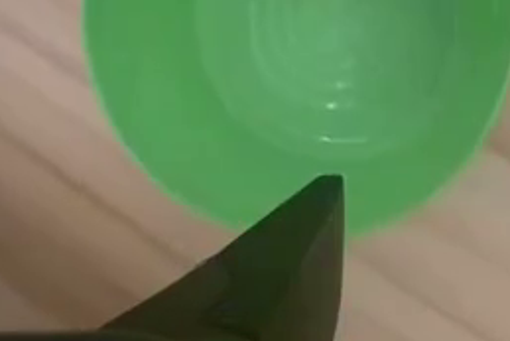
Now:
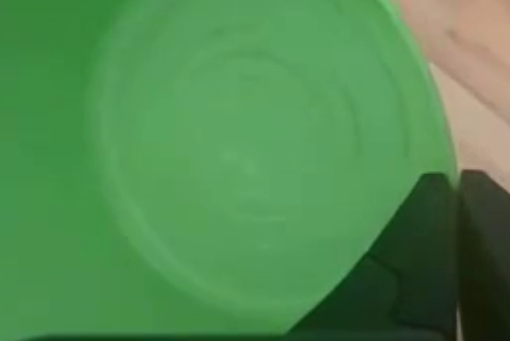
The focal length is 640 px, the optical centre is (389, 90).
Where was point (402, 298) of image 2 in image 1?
on the gripper
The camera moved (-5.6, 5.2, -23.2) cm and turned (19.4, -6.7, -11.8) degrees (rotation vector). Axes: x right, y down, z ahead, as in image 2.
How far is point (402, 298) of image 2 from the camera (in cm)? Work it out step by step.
Same point in image 1: it moves with the camera, so can't triangulate
Depth ≈ 6.3 cm
